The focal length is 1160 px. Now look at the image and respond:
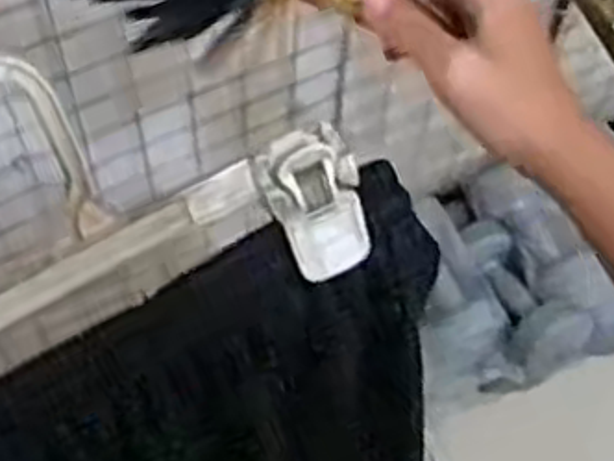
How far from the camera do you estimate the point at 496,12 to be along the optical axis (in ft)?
1.65

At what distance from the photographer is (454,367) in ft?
4.58

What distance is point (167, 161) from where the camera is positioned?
3.529ft

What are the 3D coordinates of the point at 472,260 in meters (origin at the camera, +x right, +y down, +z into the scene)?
(0.194, 0.034, 1.371)

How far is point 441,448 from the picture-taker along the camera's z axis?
141.2 centimetres

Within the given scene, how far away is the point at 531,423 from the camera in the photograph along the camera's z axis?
136.8 cm

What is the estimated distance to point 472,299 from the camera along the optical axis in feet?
4.50

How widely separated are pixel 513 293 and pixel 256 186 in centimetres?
93.0

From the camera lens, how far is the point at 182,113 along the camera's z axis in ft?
3.51

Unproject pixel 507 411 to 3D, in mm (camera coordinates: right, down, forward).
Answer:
(235, 212, 1382)

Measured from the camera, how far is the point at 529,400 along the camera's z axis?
137.2 cm

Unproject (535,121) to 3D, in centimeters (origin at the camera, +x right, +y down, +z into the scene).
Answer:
(9.6, -4.6, 49.0)

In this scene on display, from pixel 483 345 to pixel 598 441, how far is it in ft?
0.54

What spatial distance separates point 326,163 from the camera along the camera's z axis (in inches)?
18.40
